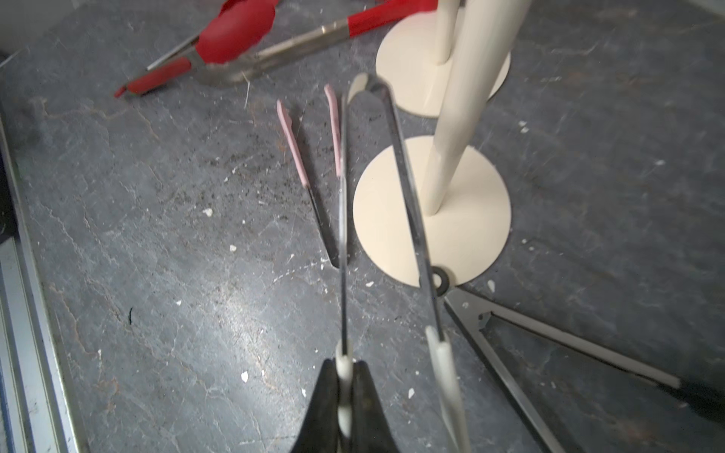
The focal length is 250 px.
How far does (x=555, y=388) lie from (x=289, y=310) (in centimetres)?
21.4

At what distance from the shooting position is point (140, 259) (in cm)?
27.1

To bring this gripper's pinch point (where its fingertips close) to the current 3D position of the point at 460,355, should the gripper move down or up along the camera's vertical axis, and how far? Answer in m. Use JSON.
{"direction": "down", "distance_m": 0.044}

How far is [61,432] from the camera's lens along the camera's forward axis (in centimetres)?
23.4

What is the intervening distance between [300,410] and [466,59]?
0.243 m

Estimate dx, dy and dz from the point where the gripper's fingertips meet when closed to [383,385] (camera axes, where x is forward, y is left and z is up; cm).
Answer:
(10.8, -2.6, -6.8)

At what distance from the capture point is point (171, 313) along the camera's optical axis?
0.817ft

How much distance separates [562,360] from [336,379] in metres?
0.201

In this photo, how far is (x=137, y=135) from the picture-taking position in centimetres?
32.0

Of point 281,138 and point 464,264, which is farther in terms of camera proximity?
point 281,138

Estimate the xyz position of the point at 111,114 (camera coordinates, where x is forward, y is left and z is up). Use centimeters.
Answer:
(33.8, 31.8, 13.9)

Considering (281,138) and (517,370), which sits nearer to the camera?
(517,370)

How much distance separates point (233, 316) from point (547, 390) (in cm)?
26.2

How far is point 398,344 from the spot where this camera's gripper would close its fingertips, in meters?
0.127

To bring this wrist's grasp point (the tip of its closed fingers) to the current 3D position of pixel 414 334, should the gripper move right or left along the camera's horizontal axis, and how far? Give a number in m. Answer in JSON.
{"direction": "right", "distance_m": 0.053}

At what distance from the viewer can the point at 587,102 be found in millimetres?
237

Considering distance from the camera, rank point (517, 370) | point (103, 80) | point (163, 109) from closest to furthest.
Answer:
point (517, 370)
point (163, 109)
point (103, 80)

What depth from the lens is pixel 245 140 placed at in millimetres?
290

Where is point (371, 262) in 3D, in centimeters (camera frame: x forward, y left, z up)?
(23.0, -2.0, -3.0)

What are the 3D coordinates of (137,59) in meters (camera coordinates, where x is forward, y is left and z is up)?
(0.360, 0.300, 0.222)

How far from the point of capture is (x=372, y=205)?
9.47 inches

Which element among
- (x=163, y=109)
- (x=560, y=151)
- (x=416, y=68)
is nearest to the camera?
(x=560, y=151)

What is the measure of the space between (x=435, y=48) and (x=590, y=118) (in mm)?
157

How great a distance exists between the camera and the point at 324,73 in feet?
0.974

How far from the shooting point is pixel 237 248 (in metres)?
0.256

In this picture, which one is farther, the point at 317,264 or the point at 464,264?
the point at 317,264

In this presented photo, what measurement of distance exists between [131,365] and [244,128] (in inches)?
9.89
